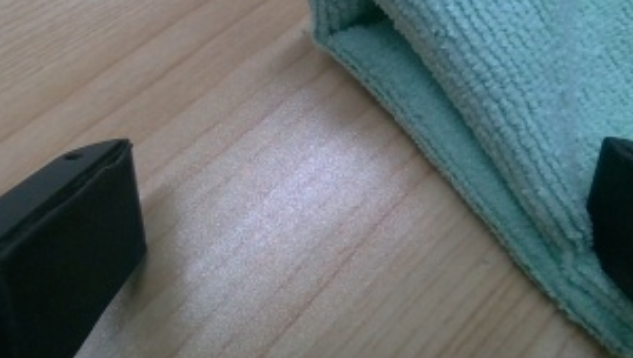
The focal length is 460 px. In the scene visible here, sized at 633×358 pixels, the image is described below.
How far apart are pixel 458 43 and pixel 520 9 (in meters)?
0.014

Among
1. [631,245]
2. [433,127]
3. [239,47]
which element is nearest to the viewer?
[631,245]

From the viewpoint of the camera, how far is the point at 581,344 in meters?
0.092

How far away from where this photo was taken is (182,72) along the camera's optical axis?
0.115 meters

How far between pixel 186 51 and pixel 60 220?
6.4cm

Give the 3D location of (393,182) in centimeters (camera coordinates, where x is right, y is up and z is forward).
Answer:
(1.8, -0.1, 10.4)

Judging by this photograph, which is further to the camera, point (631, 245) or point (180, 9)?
point (180, 9)

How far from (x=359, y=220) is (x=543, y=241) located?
0.037m

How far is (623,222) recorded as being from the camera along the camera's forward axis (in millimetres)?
77

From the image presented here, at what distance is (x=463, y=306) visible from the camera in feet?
0.310

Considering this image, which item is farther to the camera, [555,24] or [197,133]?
[197,133]

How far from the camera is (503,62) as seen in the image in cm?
8.3

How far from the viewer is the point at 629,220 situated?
0.075 metres

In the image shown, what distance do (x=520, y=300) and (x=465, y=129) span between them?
0.038 metres

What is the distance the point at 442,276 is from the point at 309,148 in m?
0.041

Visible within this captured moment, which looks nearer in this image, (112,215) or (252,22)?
(112,215)

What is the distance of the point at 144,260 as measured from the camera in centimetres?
9.8

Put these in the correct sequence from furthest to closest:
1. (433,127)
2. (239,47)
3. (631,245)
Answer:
(239,47) → (433,127) → (631,245)

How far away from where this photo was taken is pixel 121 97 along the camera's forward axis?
0.367ft

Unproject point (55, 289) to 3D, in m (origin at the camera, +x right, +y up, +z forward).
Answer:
(-0.037, -0.016, 0.066)

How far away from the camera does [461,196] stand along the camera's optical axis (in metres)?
0.102

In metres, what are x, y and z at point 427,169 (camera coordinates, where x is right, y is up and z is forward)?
(0.026, 0.002, 0.105)

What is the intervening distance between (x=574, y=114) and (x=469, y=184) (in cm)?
2.5
